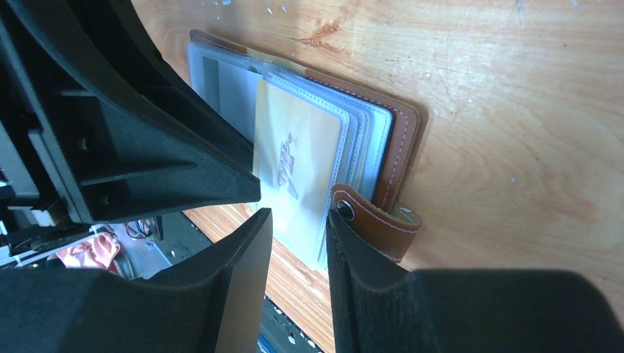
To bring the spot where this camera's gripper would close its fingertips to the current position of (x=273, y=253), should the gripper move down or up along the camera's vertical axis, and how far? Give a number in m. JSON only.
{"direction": "down", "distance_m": 0.038}

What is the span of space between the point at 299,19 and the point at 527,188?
0.371ft

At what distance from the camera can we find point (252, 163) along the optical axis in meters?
0.182

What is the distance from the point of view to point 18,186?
0.133 meters

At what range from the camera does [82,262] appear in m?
0.810

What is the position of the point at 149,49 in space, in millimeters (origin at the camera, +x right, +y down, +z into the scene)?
(-79, -62, 156)

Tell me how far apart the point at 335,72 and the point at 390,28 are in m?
0.031

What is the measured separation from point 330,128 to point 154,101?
0.091 meters

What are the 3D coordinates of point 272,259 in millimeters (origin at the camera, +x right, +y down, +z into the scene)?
(-27, 63, 234)

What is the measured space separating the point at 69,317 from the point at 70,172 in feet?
0.417

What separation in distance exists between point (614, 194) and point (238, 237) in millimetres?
108

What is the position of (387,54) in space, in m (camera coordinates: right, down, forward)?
(0.029, -0.045, 0.117)

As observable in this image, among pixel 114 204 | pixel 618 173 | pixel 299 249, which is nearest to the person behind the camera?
pixel 618 173

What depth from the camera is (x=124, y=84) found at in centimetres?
12.7

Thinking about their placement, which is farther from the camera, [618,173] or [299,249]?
[299,249]

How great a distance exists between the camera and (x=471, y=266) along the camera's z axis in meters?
0.120

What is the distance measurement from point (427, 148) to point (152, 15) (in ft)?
0.789

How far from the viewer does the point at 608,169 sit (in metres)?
0.083

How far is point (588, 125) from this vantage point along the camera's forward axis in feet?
0.272

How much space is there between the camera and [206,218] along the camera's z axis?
30.2 centimetres

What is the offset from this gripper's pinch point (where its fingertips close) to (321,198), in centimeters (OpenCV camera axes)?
(1.2, -0.8, 0.4)

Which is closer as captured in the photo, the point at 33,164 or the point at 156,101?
the point at 33,164

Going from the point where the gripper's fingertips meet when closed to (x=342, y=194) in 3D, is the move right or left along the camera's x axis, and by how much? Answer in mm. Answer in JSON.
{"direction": "right", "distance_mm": 20}

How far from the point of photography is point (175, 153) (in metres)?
0.145

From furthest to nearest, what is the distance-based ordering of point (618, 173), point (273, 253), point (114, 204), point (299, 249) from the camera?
point (273, 253), point (299, 249), point (114, 204), point (618, 173)

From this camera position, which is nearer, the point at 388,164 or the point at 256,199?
the point at 388,164

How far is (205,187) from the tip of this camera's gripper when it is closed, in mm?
48
